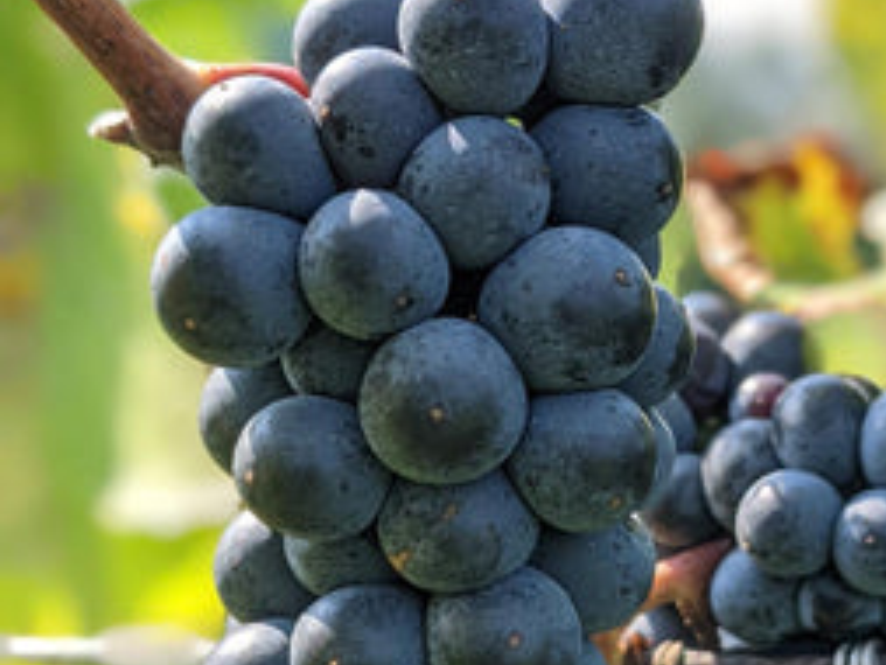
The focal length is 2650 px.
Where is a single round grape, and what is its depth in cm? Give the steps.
Pixel: (569, 309)
Edge pixels: (488, 281), (649, 337)
Apparent size = √((649 − 488)² + (337 − 281)²) = 170 px
True size ≈ 1.6 cm
Distance from the camera = focal length × true size ÷ apparent size = 2650 × 1.6 ÷ 170 = 24.9 cm
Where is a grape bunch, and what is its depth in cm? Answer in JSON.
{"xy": [432, 365], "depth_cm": 24.9}
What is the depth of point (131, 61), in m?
0.257
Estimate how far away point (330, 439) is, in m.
0.254
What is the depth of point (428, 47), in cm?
25.3
